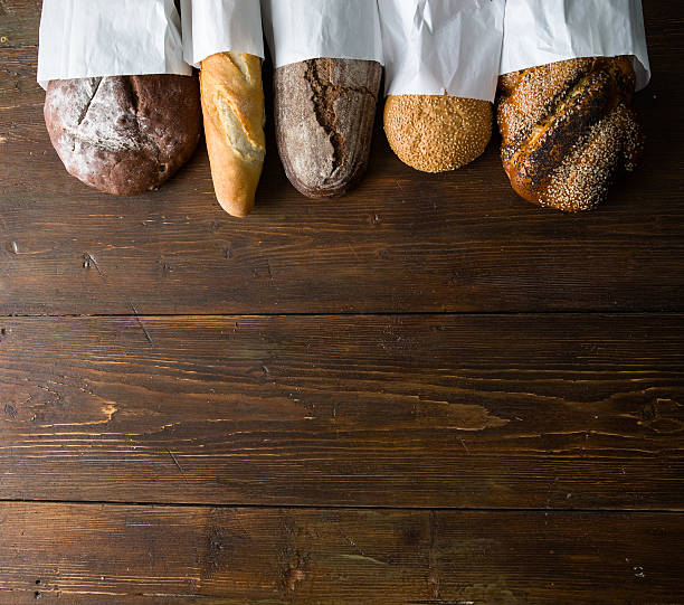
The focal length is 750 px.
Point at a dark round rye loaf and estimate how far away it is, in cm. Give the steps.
Position in the image: (124, 129)
Endpoints: (48, 131), (200, 126)
Apparent size = √((200 - 48)² + (131 - 126)²) = 152 px
Real size ≈ 15.7 cm
Distance from the camera = focal length × real size / apparent size = 750 × 15.7 / 152 = 77.5 cm
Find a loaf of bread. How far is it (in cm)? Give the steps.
Position in the image: (234, 126)
Endpoints: (230, 53), (238, 216)
Apparent size = √((238 - 230)² + (216 - 53)²) = 163 px
Real size ≈ 16.5 cm
Distance from the camera = focal length × real size / apparent size = 750 × 16.5 / 163 = 75.9 cm
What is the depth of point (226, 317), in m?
0.827
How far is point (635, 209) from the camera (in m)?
0.794
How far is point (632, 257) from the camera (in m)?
0.795
